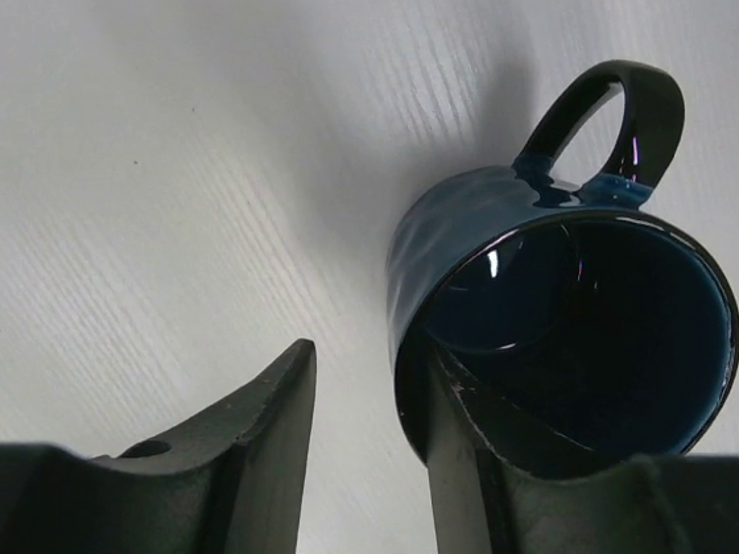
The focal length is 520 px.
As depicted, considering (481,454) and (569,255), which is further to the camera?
(569,255)

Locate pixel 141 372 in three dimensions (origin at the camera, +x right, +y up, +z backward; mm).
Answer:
(-97, -41, -220)

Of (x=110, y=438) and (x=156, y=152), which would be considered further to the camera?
(x=110, y=438)

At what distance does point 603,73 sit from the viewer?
13.0cm

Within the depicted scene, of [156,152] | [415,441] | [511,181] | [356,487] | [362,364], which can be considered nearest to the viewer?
[415,441]

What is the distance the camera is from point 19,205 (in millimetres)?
193

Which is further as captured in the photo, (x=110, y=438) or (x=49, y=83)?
(x=110, y=438)

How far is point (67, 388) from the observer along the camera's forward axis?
0.727ft

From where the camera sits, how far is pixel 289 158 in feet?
0.629

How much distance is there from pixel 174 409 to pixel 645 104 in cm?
21.0

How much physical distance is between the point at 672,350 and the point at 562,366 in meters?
0.046

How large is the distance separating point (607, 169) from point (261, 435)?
99 millimetres

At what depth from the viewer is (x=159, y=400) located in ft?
0.741

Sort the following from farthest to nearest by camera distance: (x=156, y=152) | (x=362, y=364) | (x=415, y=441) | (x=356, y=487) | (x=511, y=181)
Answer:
(x=356, y=487) > (x=362, y=364) > (x=156, y=152) > (x=511, y=181) > (x=415, y=441)

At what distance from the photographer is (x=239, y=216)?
0.651ft

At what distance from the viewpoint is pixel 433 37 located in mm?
179

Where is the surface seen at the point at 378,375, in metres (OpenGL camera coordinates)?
(0.004, -0.043, -0.226)

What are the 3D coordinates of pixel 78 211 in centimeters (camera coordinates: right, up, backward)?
(-10.9, 2.5, -19.5)

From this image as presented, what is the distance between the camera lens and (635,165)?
119mm

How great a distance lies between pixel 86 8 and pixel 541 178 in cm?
15.9

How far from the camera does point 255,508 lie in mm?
70

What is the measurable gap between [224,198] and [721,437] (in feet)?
0.845

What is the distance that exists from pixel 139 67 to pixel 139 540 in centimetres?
17.5
